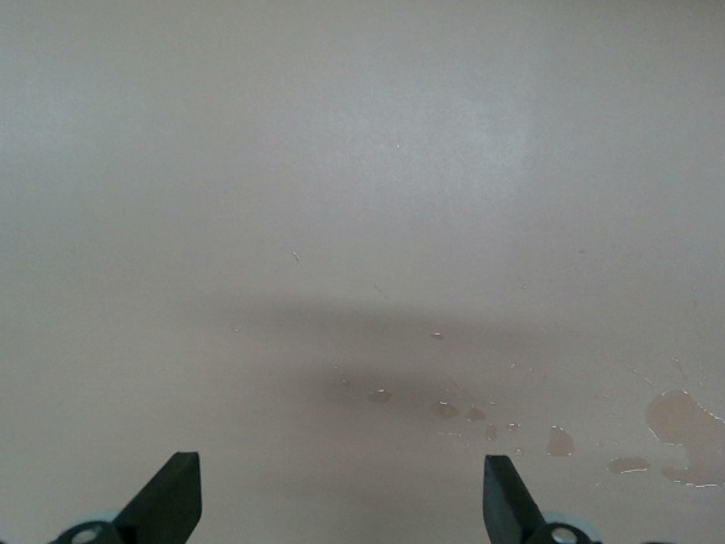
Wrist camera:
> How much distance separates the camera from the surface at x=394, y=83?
50.1 centimetres
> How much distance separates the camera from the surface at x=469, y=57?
49.0 centimetres
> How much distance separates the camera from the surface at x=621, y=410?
51.5 centimetres
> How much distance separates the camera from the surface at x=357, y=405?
54.9 centimetres
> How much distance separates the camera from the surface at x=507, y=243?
50.8 centimetres
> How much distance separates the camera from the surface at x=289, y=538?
57.9 centimetres
